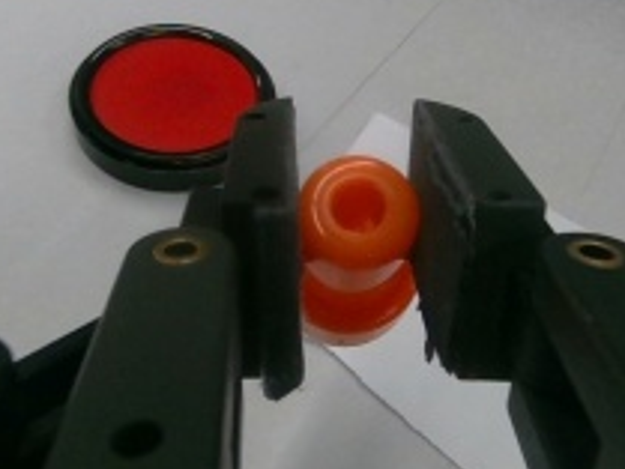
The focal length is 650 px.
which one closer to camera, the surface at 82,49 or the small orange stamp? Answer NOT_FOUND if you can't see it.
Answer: The small orange stamp
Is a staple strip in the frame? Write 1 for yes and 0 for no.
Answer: 0
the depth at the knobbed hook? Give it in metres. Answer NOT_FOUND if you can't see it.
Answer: NOT_FOUND
